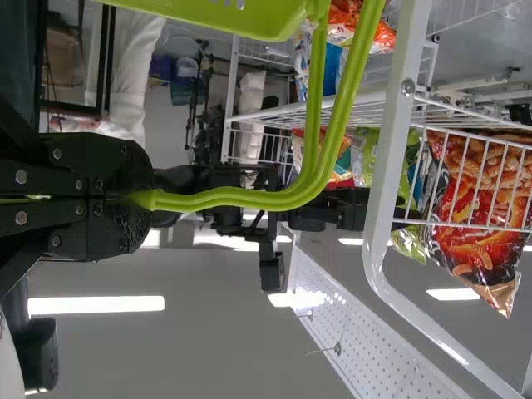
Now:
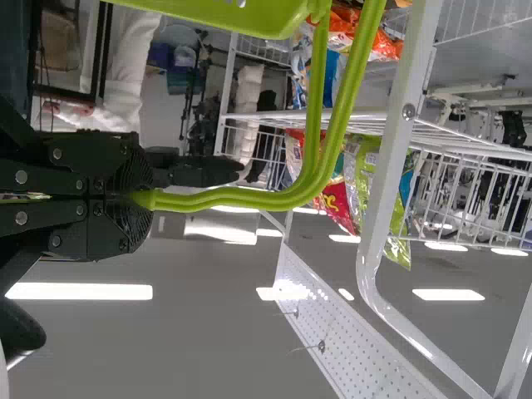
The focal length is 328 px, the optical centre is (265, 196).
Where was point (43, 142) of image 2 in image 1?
on the gripper
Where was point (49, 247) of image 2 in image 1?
on the gripper
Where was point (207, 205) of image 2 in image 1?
moved
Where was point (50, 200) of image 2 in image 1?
on the gripper
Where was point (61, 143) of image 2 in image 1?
on the gripper
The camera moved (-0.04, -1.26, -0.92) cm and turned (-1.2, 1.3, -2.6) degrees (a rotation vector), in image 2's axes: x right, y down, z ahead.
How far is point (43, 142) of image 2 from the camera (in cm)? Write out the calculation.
Same point in image 1: it moves with the camera, so can't triangulate
Depth ≈ 11.9 cm
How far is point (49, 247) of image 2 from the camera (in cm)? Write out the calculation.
Same point in image 1: it moves with the camera, so can't triangulate
Depth ≈ 13.0 cm
